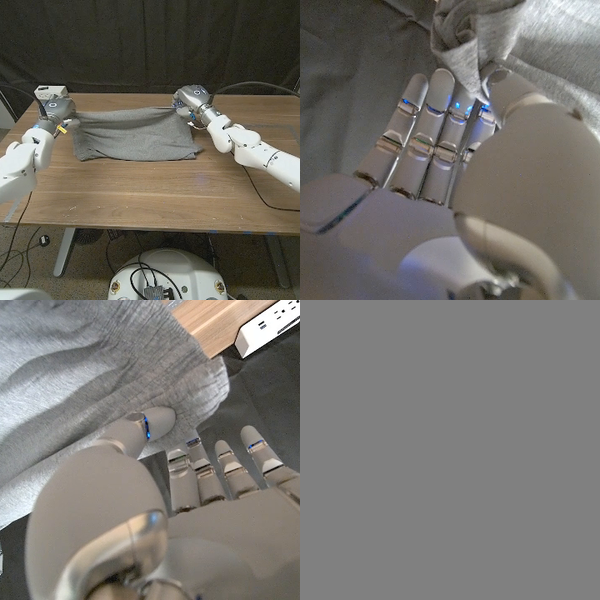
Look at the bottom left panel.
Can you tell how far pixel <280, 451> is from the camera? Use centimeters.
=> Around 44.0 centimeters.
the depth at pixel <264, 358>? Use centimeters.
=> I'd estimate 46.2 centimeters.
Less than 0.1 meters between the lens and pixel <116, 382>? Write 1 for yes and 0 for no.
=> 0
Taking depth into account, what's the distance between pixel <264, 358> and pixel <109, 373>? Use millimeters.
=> That's roughly 467 millimeters.
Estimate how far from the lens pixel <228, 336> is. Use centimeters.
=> It's roughly 43.6 centimeters from the lens.
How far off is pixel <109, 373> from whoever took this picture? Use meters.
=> Approximately 0.167 meters.
